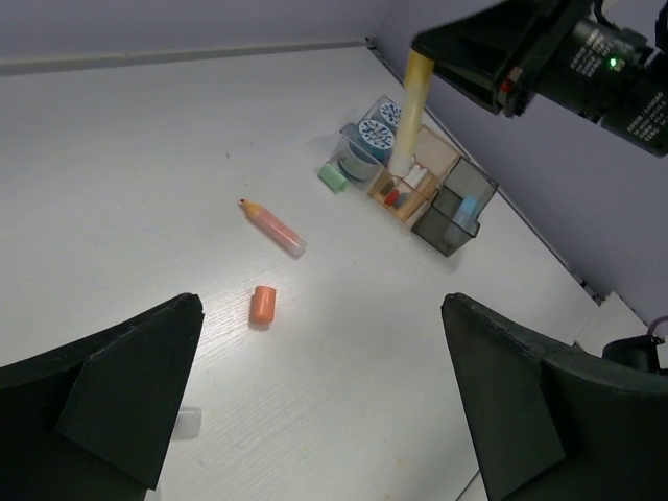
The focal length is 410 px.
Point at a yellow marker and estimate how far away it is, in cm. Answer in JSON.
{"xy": [421, 67], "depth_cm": 33.1}
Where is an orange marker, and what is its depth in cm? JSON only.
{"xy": [258, 214], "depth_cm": 51.4}
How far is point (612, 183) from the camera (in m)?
0.687
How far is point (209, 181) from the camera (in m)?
0.523
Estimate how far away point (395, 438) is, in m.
0.442
